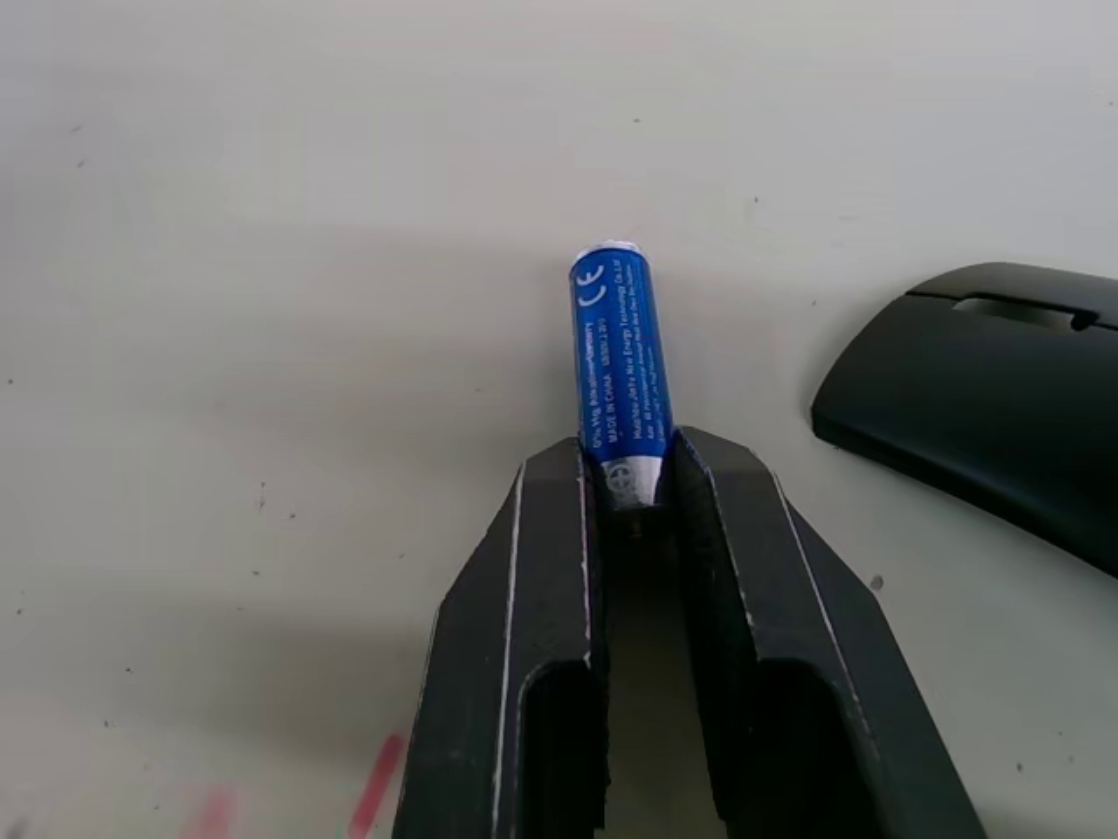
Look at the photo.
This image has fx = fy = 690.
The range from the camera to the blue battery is 10 cm.
